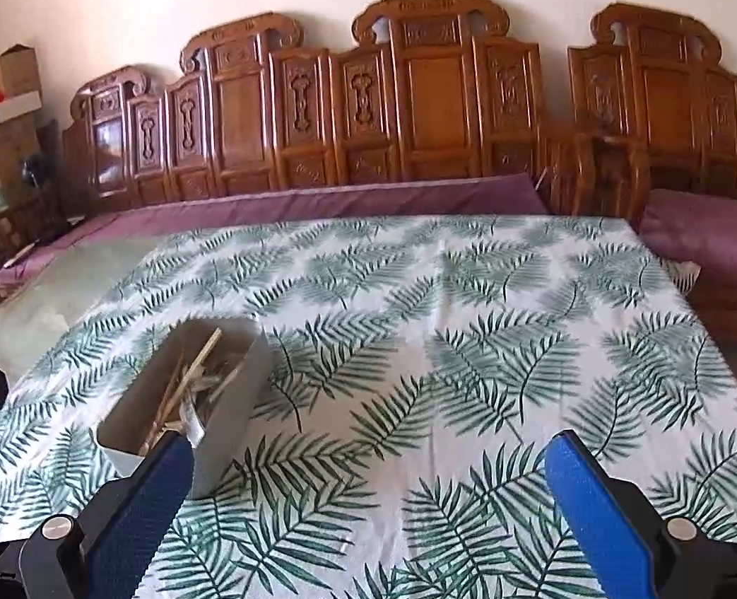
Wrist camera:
In terms of distance to the camera, which is greater: the point at (448, 278) or the point at (540, 44)? Use a full sentence.
=> Of the point at (448, 278) and the point at (540, 44), the one with the larger depth is the point at (540, 44).
In terms of distance to the camera, which is greater: the point at (157, 64) or the point at (484, 80)? Use a full sentence.
=> Of the point at (157, 64) and the point at (484, 80), the one with the larger depth is the point at (157, 64).
In terms of distance to the camera, which is greater: the point at (408, 64) or the point at (441, 488)? Use a full sentence.
=> Of the point at (408, 64) and the point at (441, 488), the one with the larger depth is the point at (408, 64).
Need depth of the point at (177, 47) from the camera. (in m) Use a full sentence.
=> The camera depth at the point at (177, 47) is 1.43 m.
